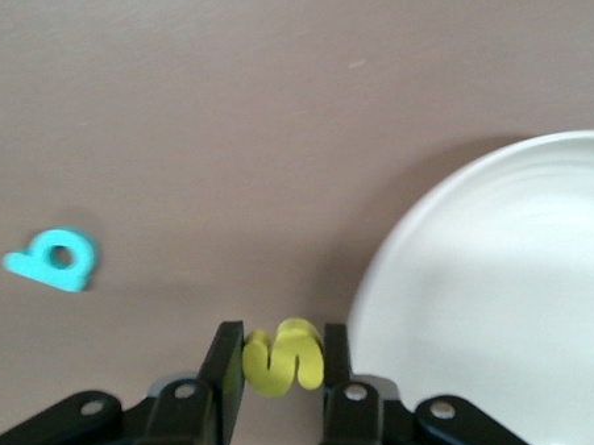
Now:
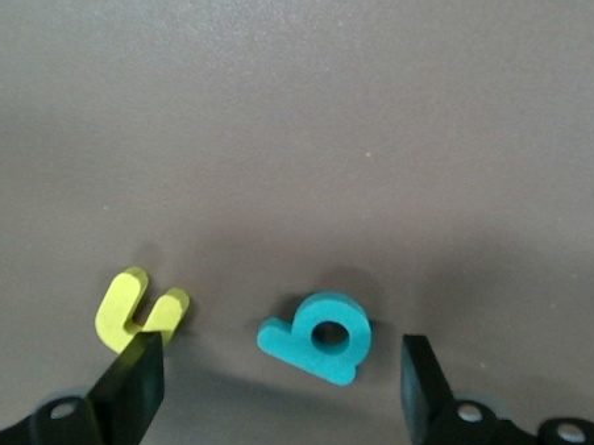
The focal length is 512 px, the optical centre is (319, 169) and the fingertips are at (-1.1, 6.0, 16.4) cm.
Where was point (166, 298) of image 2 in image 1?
out of view
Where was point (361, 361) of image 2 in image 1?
[85, 273]
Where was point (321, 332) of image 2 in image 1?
[54, 254]
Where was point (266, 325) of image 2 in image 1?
[13, 252]
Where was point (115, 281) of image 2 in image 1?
out of view
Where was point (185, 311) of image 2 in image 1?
out of view
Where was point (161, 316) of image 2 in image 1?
out of view
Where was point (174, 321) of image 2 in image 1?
out of view
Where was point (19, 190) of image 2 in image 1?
out of view
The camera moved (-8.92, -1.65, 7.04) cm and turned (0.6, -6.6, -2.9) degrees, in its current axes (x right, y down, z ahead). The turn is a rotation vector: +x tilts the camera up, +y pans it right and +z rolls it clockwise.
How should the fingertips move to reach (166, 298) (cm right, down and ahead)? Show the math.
In image 1: out of view, so can't triangulate
Depth by eye: about 15.3 cm
Right of the camera = (x - centre x) * depth / focal length = (166 - 319) * 15.3 / 512 = -4.6 cm
Down from the camera = (y - centre y) * depth / focal length = (298 - 169) * 15.3 / 512 = 3.9 cm
From the fingertips = (right, down, depth) - fingertips = (-4.6, 3.9, 15.3) - (-1.1, 6.0, 16.4) = (-3.5, -2.1, -1.1) cm
Between the fingers? no
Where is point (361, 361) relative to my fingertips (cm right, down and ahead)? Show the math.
In image 1: (85, 273)
Lens distortion: small
Without the rotation = (85, 273) rotated by (-0.6, 6.6, 2.9) degrees = (148, 264)
Disparity in x = 148 - 361 = -213 px
Pixels from centre = 148 - 319 = -171 px
Depth = (focal length * move right - pixels from centre * move ahead) / disparity = (512 * (-8.92) - (-171) * 7.04) / (-213) = (-4567.04 - (-1203.84)) / (-213) = -3363.2 / (-213) = 15.8 cm
Right of the camera = (x - centre x) * depth / focal length = (361 - 319) * 15.8 / 512 = 1.3 cm
Down from the camera = (y - centre y) * depth / focal length = (361 - 169) * 15.8 / 512 = 5.9 cm
From the fingertips = (right, down, depth) - fingertips = (1.3, 5.9, 15.8) - (-1.1, 6.0, 16.4) = (2.4, -0.1, -0.6) cm
Between the fingers? maybe
